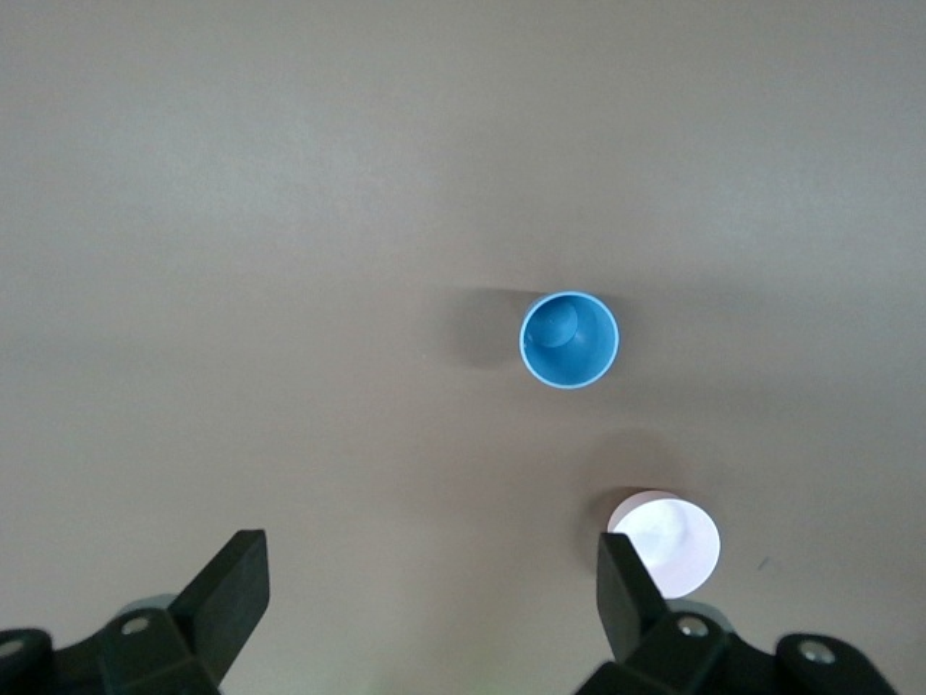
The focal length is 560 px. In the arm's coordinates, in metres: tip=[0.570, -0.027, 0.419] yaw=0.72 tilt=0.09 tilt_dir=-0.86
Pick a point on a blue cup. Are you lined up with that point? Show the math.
Blue cup: at (570, 339)
Spot straight below the gripper: (457, 340)
Offset right in the picture: about 0.116 m
Offset up in the picture: about 0.000 m
Picture right, in the arm's axes = (cos(yaw), sin(yaw)) = (cos(0.72), sin(0.72)) = (0.752, 0.659)
Picture up, in the arm's axes = (-sin(yaw), cos(yaw)) = (-0.659, 0.752)
Move = offset right * picture right + offset up * picture up = 0.116 * (0.752, 0.659) + 0.000 * (-0.659, 0.752) = (0.087, 0.076) m
Goal = tip + move = (0.570, -0.027) + (0.087, 0.076) = (0.657, 0.049) m
Length of the move = sqrt(0.087^2 + 0.076^2) = 0.116 m
Lined up (within 0.02 m)? 0.116 >= 0.02, so no
